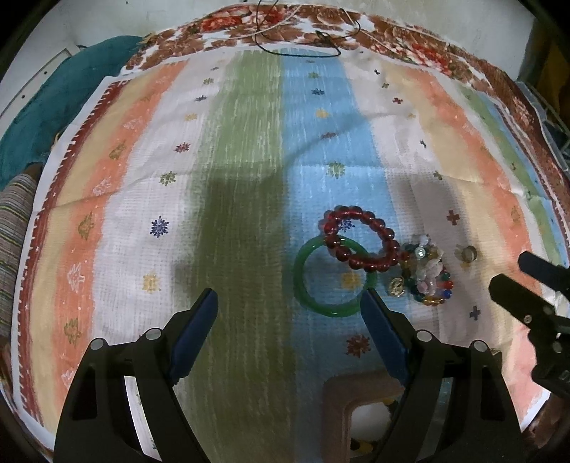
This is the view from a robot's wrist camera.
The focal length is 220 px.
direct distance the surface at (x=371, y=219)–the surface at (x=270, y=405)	194 millimetres
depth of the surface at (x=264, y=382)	145 millimetres
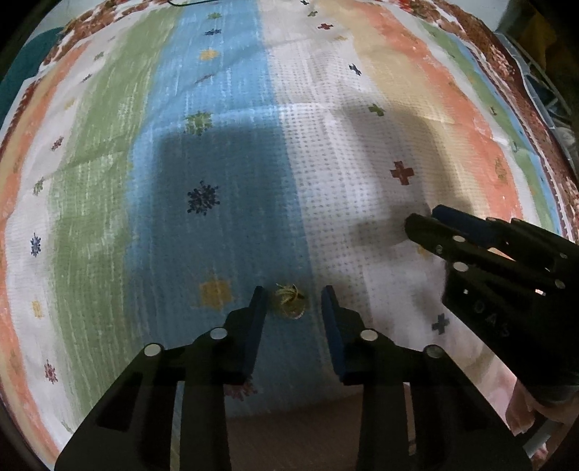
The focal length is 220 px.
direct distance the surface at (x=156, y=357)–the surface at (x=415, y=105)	269 millimetres
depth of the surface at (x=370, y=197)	140 millimetres
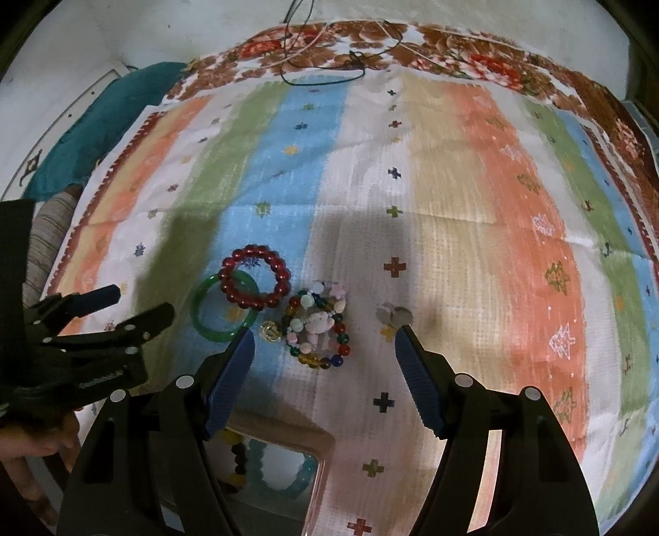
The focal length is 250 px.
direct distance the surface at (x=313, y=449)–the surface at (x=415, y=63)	696 millimetres
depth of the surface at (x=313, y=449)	115 millimetres
